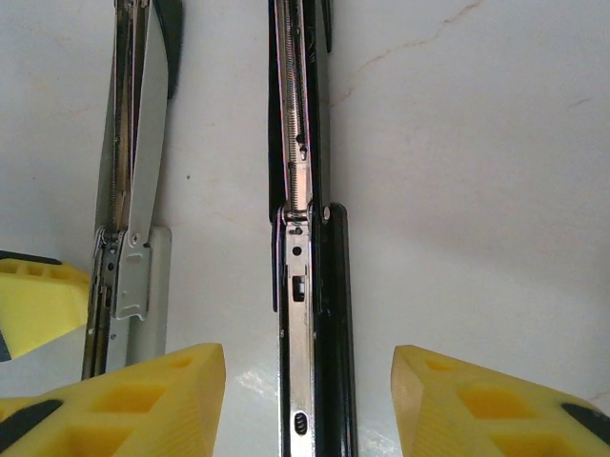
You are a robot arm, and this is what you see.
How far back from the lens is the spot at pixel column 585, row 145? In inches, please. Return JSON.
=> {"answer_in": 5.7}
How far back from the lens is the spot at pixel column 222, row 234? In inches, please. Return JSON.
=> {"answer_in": 7.8}
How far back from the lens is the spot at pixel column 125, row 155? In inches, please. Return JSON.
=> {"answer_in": 7.4}
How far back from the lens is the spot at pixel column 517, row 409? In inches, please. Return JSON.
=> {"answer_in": 2.6}
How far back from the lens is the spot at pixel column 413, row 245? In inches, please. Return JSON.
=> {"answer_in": 6.6}
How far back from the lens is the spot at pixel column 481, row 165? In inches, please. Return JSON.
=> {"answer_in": 6.2}
